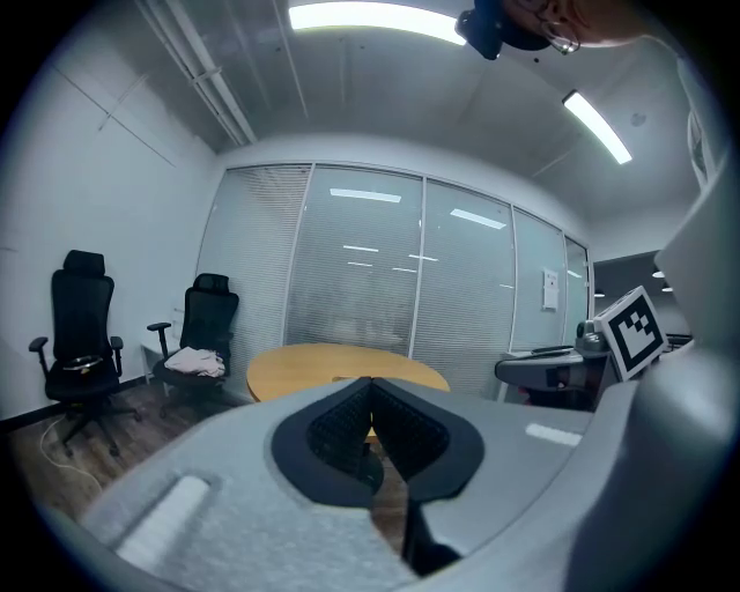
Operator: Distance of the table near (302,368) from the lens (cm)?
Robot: 77.5 cm
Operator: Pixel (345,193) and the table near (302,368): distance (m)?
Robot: 1.488 m
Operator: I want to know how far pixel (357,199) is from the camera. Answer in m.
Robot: 1.497 m
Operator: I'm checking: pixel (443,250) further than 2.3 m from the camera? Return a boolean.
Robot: False
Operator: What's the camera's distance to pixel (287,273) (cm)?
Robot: 142.4 cm
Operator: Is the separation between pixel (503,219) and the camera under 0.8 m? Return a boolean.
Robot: False
